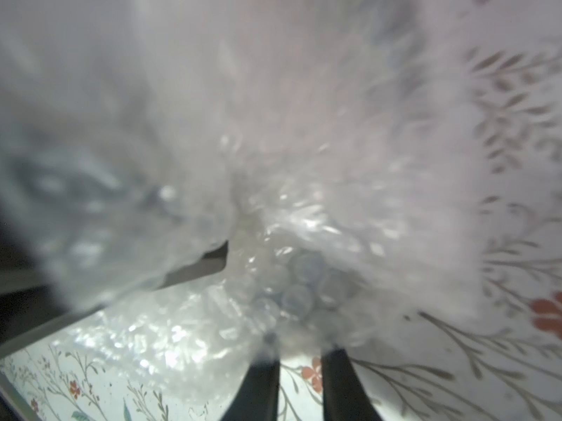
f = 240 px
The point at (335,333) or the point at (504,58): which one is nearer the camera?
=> The point at (504,58).
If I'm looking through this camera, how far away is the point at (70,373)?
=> 8.8in.
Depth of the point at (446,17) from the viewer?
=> 2.9in.
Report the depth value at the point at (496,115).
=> 2.7in.
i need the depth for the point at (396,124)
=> 3.3in.
